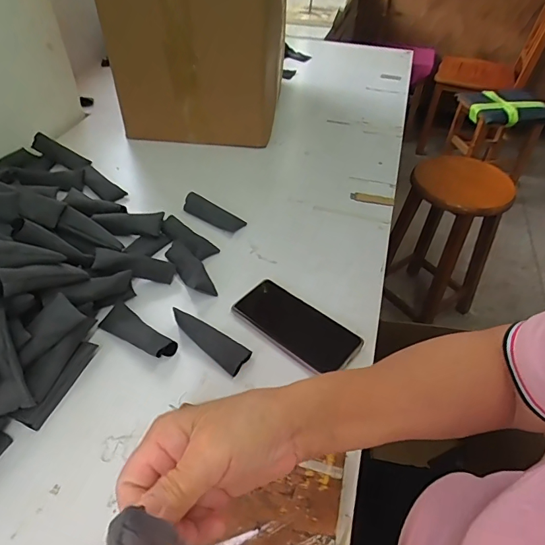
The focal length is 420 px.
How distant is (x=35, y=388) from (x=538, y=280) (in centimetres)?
183.4

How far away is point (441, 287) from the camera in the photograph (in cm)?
148.4

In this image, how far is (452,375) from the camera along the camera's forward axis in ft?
1.013

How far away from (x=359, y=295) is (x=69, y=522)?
1.353 ft

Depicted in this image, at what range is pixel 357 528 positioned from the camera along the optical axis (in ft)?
2.412

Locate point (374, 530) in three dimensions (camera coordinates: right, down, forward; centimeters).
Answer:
(17.9, 45.4, 73.5)

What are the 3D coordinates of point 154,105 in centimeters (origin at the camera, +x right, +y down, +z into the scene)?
(-23.6, -33.2, 83.4)

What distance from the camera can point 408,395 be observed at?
295mm

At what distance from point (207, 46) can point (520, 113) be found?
1.548 meters

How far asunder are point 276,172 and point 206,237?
0.234 metres

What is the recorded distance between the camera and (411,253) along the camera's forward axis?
153.8 cm

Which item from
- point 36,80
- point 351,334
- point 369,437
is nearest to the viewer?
point 369,437

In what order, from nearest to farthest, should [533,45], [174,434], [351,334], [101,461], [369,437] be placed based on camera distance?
1. [174,434]
2. [369,437]
3. [101,461]
4. [351,334]
5. [533,45]

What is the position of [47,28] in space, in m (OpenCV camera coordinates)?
(-0.436, -0.473, 0.808)

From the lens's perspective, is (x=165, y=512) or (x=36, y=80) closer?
(x=165, y=512)

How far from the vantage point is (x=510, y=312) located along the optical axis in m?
1.608

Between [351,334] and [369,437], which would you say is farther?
[351,334]

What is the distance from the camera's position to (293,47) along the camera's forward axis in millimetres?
1288

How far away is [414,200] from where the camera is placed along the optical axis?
120.8 cm

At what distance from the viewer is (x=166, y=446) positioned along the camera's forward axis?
0.235m

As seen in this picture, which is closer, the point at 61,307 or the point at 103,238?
the point at 61,307

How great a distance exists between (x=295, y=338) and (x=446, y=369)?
0.761 ft

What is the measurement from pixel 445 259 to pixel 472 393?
1.134m
